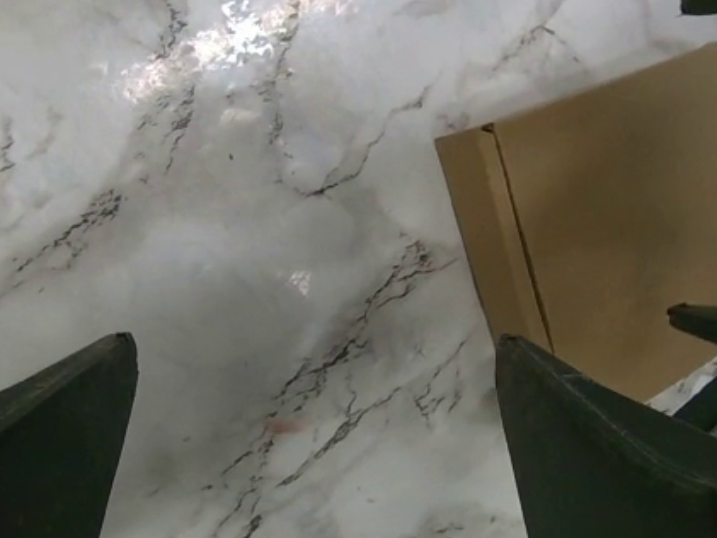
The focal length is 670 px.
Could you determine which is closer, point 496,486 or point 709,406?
point 496,486

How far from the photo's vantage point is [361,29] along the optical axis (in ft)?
0.660

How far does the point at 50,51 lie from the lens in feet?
0.539

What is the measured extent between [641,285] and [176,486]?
6.22 inches

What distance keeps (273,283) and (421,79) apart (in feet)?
0.263

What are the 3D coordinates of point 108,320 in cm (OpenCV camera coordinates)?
(-6.6, 1.4, 17.4)

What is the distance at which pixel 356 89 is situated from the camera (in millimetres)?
201

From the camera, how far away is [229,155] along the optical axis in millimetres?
186

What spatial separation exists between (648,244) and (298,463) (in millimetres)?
133

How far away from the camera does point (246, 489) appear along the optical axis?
0.634 feet

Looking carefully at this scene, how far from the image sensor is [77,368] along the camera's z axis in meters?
0.118

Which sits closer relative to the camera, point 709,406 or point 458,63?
point 458,63

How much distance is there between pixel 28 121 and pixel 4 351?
0.189ft

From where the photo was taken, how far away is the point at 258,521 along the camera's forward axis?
7.69 inches

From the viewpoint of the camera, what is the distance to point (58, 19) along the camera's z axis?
0.165m

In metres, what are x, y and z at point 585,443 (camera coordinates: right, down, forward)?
(0.032, 0.025, 0.096)

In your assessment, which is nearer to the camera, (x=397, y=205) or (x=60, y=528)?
(x=60, y=528)

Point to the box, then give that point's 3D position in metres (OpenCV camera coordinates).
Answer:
(644, 234), at (0.093, -0.011, 0.219)
